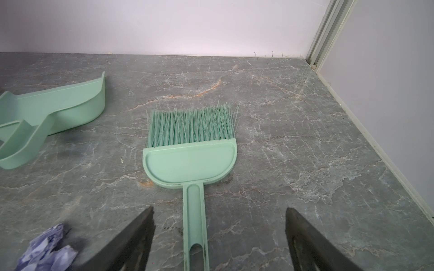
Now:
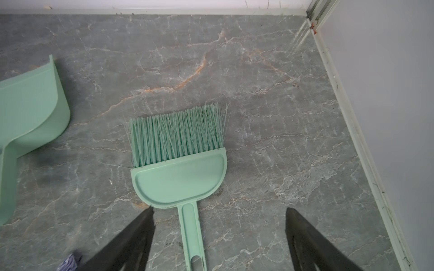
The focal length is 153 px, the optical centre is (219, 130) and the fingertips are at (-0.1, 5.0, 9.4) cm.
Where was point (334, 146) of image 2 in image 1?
[352, 150]
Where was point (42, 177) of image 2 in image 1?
[63, 151]
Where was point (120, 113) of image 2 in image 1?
[144, 110]
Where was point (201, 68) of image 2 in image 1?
[217, 85]
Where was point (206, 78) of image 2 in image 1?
[221, 91]
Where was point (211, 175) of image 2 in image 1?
[219, 161]
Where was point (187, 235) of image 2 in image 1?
[189, 221]
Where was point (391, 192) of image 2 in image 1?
out of view
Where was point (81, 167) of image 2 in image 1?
[99, 146]
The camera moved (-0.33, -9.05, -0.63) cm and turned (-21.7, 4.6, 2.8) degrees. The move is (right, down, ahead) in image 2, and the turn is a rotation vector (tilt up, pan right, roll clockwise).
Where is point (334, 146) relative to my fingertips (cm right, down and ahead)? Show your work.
In image 1: (352, 150)
Lens distortion: small
With the camera's turn undone = (352, 150) rotated by (21.7, -4.6, -2.8) degrees = (335, 86)
Parallax in y = 86 − 146 = -60 px
Pixels from centre = 86 − 130 = -44 px
Depth = (focal length × move down − pixels from centre × move ahead) ÷ parallax = (153 × (-9.05) − (-44) × (-0.63)) ÷ (-60) = (-1384.65 − 27.72) ÷ (-60) = -1412.37 ÷ (-60) = 23.5 cm
Right of the camera = (x − centre x) × depth ÷ focal length = (334 − 219) × 23.5 ÷ 153 = 17.7 cm
Down from the camera = (y − centre y) × depth ÷ focal length = (146 − 130) × 23.5 ÷ 153 = 2.5 cm
From the fingertips = (right, down, depth) − fingertips = (17.7, 2.5, 23.5) − (-0.1, 5.0, 9.4) = (17.8, -2.5, 14.1) cm
Between the fingers? no
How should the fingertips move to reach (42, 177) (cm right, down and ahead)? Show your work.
In image 1: (63, 151)
Lens distortion: small
With the camera's turn undone = (63, 151) rotated by (21.7, -4.6, -2.8) degrees = (34, 100)
Parallax in y = 100 − 177 = -77 px
Pixels from centre = 100 − 130 = -30 px
Depth = (focal length × move down − pixels from centre × move ahead) ÷ parallax = (153 × (-9.05) − (-30) × (-0.63)) ÷ (-77) = (-1384.65 − 18.9) ÷ (-77) = -1403.55 ÷ (-77) = 18.2 cm
Right of the camera ≈ -21.2 cm
Down from the camera ≈ 5.2 cm
From the fingertips = (right, down, depth) − fingertips = (-21.2, 5.2, 18.2) − (-0.1, 5.0, 9.4) = (-21.1, 0.2, 8.8) cm
Between the fingers? no
